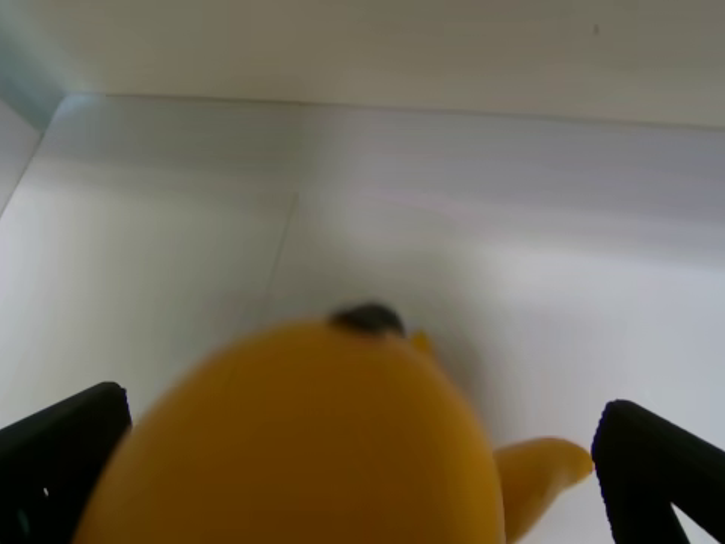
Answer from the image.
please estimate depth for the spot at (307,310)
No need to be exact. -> 0.20m.
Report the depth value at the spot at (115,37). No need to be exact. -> 0.22m.
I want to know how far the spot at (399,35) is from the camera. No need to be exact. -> 0.19m.
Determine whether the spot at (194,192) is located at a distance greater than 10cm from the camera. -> Yes.
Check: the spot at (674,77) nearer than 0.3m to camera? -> Yes.
